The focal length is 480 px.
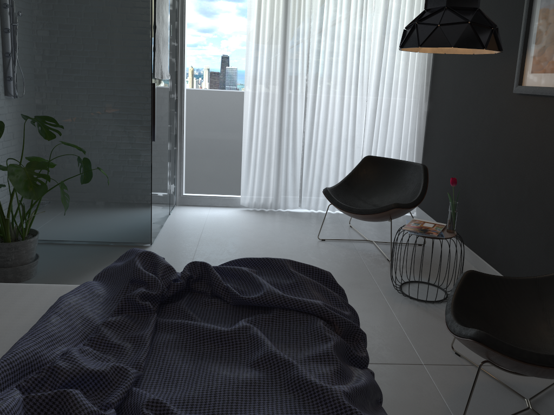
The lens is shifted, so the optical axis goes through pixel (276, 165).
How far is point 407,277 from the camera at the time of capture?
3.36 metres

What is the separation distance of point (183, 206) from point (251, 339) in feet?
11.7

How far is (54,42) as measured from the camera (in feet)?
11.3

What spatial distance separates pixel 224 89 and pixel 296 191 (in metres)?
1.26

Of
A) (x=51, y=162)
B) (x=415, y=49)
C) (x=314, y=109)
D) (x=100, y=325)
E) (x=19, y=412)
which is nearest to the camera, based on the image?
(x=19, y=412)

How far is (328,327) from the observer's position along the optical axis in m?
1.56

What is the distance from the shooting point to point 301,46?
4.65 metres

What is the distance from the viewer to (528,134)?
9.97 ft

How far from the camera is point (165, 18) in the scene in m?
3.92

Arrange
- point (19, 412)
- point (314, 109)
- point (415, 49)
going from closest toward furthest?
point (19, 412)
point (415, 49)
point (314, 109)

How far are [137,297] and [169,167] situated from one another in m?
2.90

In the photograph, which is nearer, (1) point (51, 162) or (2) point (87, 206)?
(1) point (51, 162)

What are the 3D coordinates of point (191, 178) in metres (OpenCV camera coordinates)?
(-0.88, 0.14, 4.96)

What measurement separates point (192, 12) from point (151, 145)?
66.8 inches

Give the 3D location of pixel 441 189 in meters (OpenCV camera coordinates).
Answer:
(1.51, 0.23, 4.39)

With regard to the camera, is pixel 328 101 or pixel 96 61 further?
pixel 328 101

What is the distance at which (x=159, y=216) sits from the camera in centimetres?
408

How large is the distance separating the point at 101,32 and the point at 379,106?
269 cm

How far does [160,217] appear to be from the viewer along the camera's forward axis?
4.11 m

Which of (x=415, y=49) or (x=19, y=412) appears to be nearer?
(x=19, y=412)

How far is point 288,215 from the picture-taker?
4.77m

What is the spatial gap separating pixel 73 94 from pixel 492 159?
3111mm

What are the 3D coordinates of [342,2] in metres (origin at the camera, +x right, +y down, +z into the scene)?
(0.63, -1.56, 4.60)
